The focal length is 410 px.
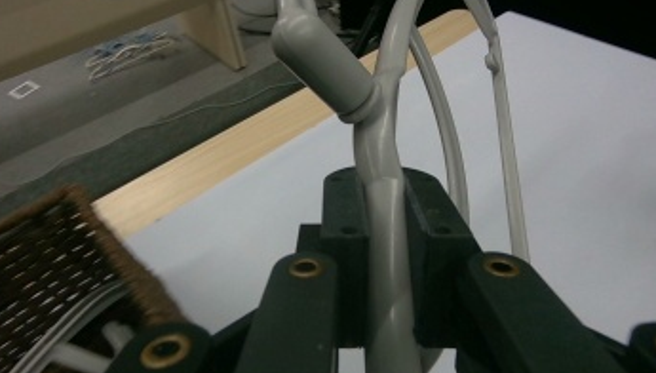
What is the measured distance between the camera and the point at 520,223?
33.6 cm

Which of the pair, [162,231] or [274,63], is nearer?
[162,231]

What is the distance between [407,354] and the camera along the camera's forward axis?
0.078 metres

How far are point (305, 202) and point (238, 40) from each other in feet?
4.860

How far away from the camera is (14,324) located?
0.986 feet

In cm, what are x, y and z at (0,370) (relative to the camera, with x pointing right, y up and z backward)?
(-23.3, -13.1, -30.7)

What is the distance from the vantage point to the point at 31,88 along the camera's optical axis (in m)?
1.872

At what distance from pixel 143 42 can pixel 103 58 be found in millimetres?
194

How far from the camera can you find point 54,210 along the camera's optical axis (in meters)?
0.280

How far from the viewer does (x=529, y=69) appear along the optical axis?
20.68 inches

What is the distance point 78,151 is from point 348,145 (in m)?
1.442

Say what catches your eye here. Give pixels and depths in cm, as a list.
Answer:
- grey bar (385,259): 8.6 cm

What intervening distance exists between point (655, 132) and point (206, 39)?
1.800 m

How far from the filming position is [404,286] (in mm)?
83

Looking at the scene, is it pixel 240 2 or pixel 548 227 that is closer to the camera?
pixel 548 227

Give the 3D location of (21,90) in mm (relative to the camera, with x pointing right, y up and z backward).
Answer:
(-1364, 430, -1870)

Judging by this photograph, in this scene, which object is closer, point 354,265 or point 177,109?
point 354,265

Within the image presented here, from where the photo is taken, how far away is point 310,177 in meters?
0.433
